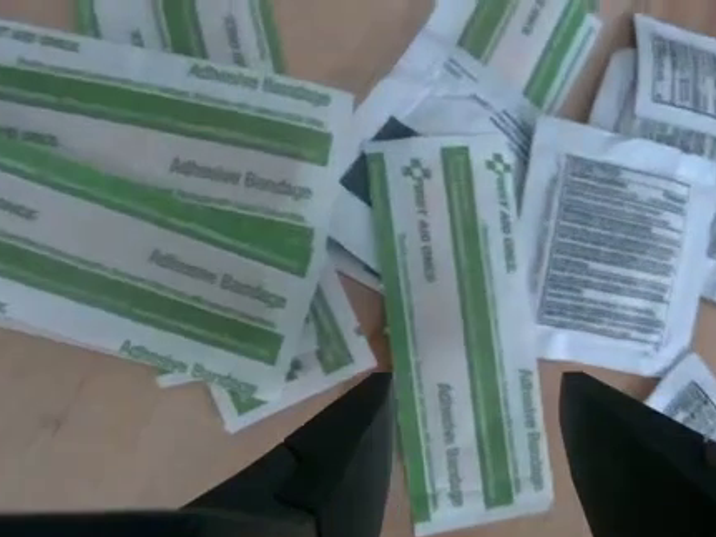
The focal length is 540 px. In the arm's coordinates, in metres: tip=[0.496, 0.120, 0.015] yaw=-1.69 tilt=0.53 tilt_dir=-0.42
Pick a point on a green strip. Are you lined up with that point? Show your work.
Green strip: pixel (470, 325)
Spot straight below the gripper: (465, 388)
Error right in the picture ~ 0.000 m
Error up in the picture ~ 0.014 m
Picture right, in the arm's axes = (cos(yaw), sin(yaw)) = (cos(-1.69), sin(-1.69)) = (-0.119, -0.993)
Picture up, in the arm's axes = (-sin(yaw), cos(yaw)) = (0.993, -0.119)
Move = error right * picture right + error up * picture up = 0.000 * (-0.119, -0.993) + 0.014 * (0.993, -0.119) = (0.014, -0.002) m
Target = tip + move = (0.496, 0.120) + (0.014, -0.002) = (0.510, 0.118) m
Length of the move = sqrt(0.014**2 + (-0.002)**2) = 0.014 m
Lined up (within 0.02 m)? 0.014 < 0.02, so yes
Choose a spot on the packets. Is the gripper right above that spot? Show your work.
Packets: pixel (308, 250)
Spot straight below the gripper: (465, 388)
Error right in the picture ~ -0.037 m
Error up in the picture ~ 0.029 m
Picture right, in the arm's axes = (cos(yaw), sin(yaw)) = (cos(-1.69), sin(-1.69)) = (-0.119, -0.993)
Picture up, in the arm's axes = (-sin(yaw), cos(yaw)) = (0.993, -0.119)
Move = error right * picture right + error up * picture up = -0.037 * (-0.119, -0.993) + 0.029 * (0.993, -0.119) = (0.033, 0.033) m
Target = tip + move = (0.496, 0.120) + (0.033, 0.033) = (0.529, 0.153) m
Length of the move = sqrt(0.033**2 + 0.033**2) = 0.047 m
Lined up (within 0.02 m)? 0.047 >= 0.02, so no
